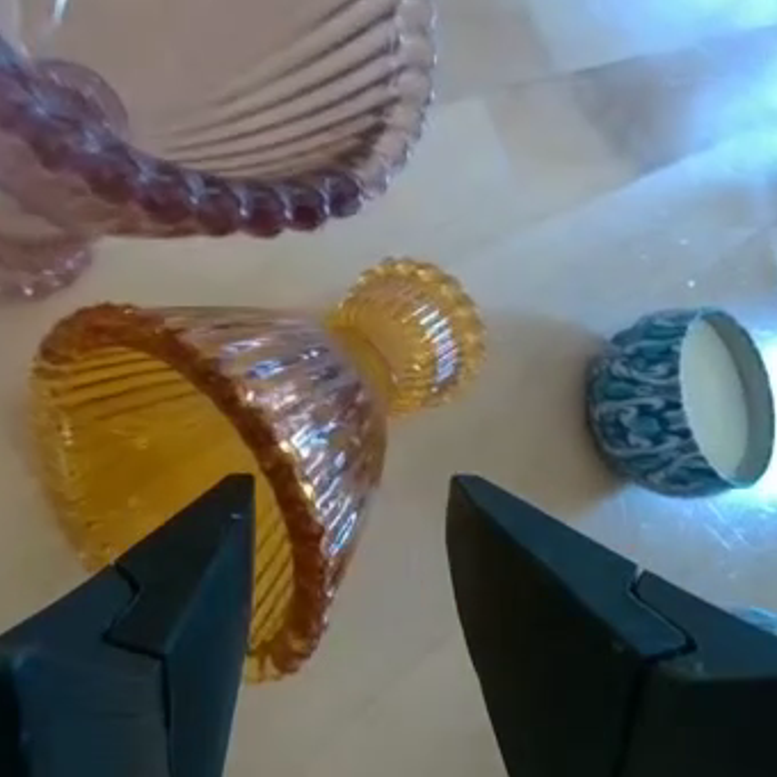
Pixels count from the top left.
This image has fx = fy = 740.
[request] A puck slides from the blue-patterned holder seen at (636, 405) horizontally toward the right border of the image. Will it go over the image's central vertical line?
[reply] no
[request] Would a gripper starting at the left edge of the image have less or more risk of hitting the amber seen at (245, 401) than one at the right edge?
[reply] more
